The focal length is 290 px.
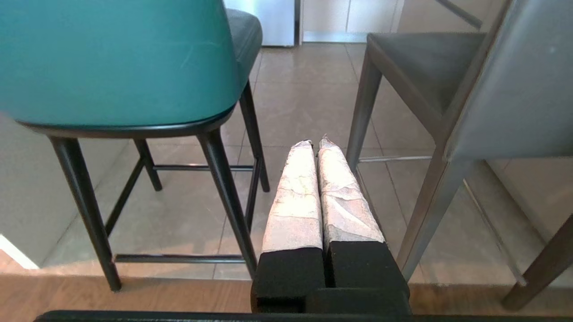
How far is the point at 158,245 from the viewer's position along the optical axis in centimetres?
89.4

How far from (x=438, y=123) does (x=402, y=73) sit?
157 millimetres

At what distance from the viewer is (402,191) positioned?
3.552 feet

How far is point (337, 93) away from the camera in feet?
5.394

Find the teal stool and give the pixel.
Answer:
(116,57)

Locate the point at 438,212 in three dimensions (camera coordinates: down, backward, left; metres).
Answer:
(0.081, -0.479, -0.248)

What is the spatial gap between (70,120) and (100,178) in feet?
2.611

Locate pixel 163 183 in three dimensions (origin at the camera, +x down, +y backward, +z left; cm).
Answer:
(7.8, -110.2, 47.0)

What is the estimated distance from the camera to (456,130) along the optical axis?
377mm

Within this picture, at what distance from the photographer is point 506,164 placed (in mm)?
1029

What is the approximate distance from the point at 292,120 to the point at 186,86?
1.088 meters

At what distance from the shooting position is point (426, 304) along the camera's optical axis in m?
0.779

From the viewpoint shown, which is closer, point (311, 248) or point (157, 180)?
point (311, 248)

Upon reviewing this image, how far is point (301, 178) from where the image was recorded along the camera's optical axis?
0.106 m

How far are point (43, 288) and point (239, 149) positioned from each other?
77.8cm

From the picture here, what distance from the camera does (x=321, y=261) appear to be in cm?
7.5

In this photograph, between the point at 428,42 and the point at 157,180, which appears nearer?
the point at 428,42

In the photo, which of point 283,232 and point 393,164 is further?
point 393,164
